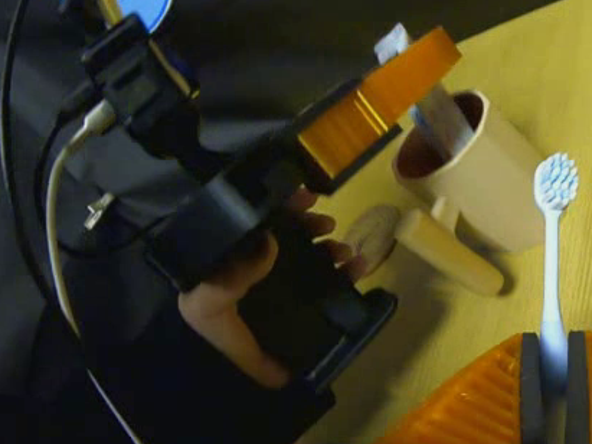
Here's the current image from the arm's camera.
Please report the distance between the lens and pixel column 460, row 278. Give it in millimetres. Looks like 258 mm.
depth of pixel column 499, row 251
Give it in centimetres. Roughly 29.2 cm.
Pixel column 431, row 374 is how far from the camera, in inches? It's about 11.8 in away.
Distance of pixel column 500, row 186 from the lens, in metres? 0.244 m, roughly.
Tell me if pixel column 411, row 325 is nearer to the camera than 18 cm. No
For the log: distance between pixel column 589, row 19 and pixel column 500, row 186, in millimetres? Around 261 mm, point to point.
